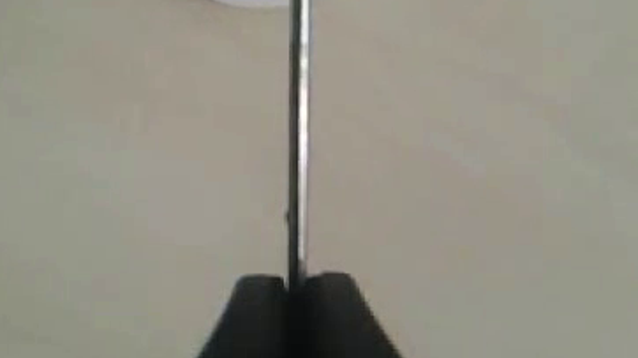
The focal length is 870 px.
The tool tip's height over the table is 5.8 inches.
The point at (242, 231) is 0.0 inches above the table.
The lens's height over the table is 10.5 inches.
